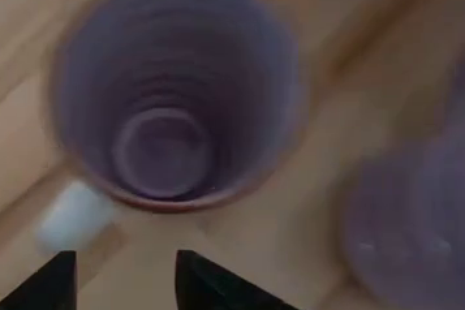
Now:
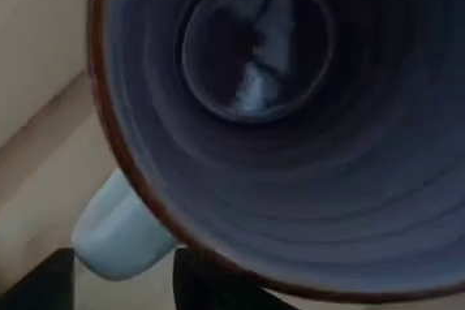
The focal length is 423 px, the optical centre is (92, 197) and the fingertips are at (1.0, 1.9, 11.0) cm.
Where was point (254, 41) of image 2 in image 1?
[163, 153]
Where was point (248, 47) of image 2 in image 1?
[159, 156]
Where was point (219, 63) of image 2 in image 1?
[144, 161]
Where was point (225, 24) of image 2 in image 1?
[148, 141]
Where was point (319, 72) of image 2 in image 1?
[204, 164]
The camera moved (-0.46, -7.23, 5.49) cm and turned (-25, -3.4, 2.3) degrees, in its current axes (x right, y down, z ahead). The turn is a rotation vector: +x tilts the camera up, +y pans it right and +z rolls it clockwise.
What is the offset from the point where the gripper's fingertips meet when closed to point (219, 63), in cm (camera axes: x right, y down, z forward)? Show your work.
Match in image 1: (144, 161)
Lens distortion: small
Corrected for the turn = (144, 161) rotated by (25, 3.4, -2.3) degrees = (174, -51)
Shift in y = -51 − 63 = -114 px
Pixels from centre = -51 − 197 = -248 px
Depth = (focal length × move down − pixels from centre × move ahead) ÷ shift = (423 × (-7.23) − (-248) × 5.49) ÷ (-114) = (-3058.29 − (-1361.52)) ÷ (-114) = -1696.77 ÷ (-114) = 14.9 cm
Right of the camera = (x − centre x) × depth ÷ focal length = (219 − 92) × 14.9 ÷ 423 = 4.5 cm
Down from the camera = (y − centre y) × depth ÷ focal length = (63 − 197) × 14.9 ÷ 423 = -4.7 cm
From the fingertips = (right, down, depth) − fingertips = (4.5, -4.7, 14.9) − (1.0, 1.9, 11.0) = (3.5, -6.6, 3.9) cm
Between the fingers? no
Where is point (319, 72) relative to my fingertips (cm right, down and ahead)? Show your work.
Match in image 1: (204, 164)
Lens distortion: small
Corrected for the turn = (204, 164) rotated by (25, 3.4, -2.3) degrees = (245, -51)
Shift in y = -51 − 72 = -123 px
Pixels from centre = -51 − 197 = -248 px
Depth = (focal length × move down − pixels from centre × move ahead) ÷ shift = (423 × (-7.23) − (-248) × 5.49) ÷ (-123) = (-3058.29 − (-1361.52)) ÷ (-123) = -1696.77 ÷ (-123) = 13.8 cm
Right of the camera = (x − centre x) × depth ÷ focal length = (319 − 92) × 13.8 ÷ 423 = 7.4 cm
Down from the camera = (y − centre y) × depth ÷ focal length = (72 − 197) × 13.8 ÷ 423 = -4.1 cm
From the fingertips = (right, down, depth) − fingertips = (7.4, -4.1, 13.8) − (1.0, 1.9, 11.0) = (6.4, -6.0, 2.8) cm
Between the fingers? no
